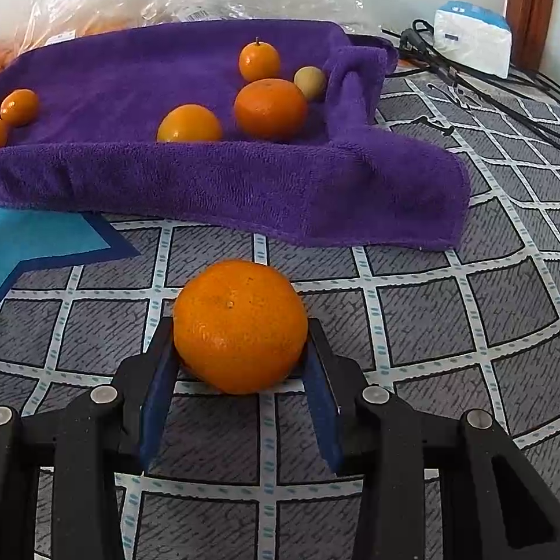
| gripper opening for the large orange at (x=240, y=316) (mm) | 39 |
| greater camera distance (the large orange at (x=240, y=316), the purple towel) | purple towel |
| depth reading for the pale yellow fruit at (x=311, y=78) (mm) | 216 |
